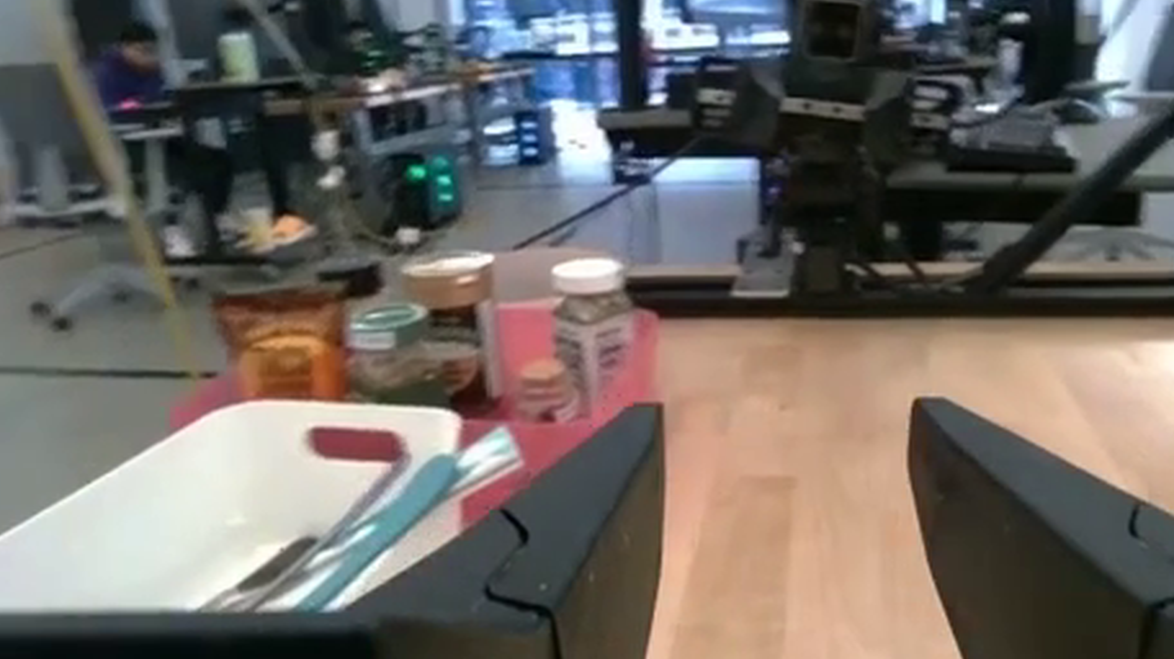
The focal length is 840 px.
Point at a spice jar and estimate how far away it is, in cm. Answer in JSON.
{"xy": [446, 281], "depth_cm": 53.9}
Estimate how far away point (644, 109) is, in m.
1.22
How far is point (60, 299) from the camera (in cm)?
362.6
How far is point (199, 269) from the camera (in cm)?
407.2
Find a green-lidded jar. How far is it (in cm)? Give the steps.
Pixel: (395, 374)
Opposite edges: (348, 355), (431, 355)
Apparent size = 431 - 348 = 83 px
Actual size ≈ 4.5 cm
Distance = focal length * actual size / apparent size = 840 * 4.5 / 83 = 45.5 cm
